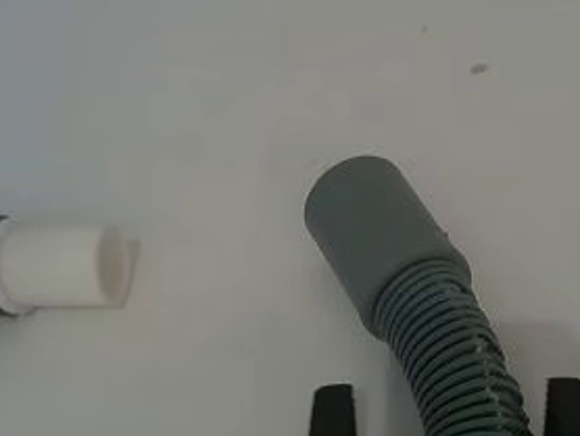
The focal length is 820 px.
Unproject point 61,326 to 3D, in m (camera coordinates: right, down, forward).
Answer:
(-0.057, 0.028, 0.218)

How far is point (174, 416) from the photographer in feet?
0.637

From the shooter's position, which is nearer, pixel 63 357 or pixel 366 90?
pixel 63 357

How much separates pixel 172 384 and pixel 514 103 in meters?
0.123

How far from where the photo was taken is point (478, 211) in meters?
0.212

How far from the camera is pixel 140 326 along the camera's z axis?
0.213 meters

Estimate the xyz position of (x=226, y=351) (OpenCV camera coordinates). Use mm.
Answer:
(-15, 33, 202)

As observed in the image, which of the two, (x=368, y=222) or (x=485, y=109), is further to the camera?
(x=485, y=109)

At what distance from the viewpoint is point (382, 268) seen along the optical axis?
172mm

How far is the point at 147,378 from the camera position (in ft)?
0.663

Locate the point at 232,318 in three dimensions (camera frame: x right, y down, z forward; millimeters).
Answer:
(-14, 25, 208)

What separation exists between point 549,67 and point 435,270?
0.333 ft

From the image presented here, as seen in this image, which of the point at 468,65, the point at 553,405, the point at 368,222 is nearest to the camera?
the point at 553,405

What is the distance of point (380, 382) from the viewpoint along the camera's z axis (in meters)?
0.186

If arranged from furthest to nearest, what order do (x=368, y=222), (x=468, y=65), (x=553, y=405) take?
(x=468, y=65)
(x=368, y=222)
(x=553, y=405)

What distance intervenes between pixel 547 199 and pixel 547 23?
0.234 ft

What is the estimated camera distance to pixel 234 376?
0.197 meters

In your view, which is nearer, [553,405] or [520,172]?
[553,405]

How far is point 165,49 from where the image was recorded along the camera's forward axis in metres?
0.282

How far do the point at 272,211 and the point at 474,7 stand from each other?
0.099m

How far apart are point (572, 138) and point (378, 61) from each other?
0.219 feet

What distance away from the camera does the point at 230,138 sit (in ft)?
0.819
